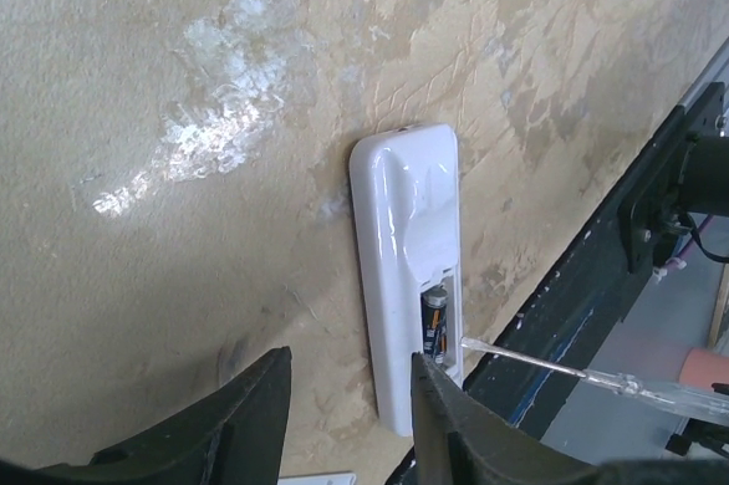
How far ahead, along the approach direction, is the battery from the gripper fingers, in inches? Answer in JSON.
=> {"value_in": 1.6}
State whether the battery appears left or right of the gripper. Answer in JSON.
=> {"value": "right"}
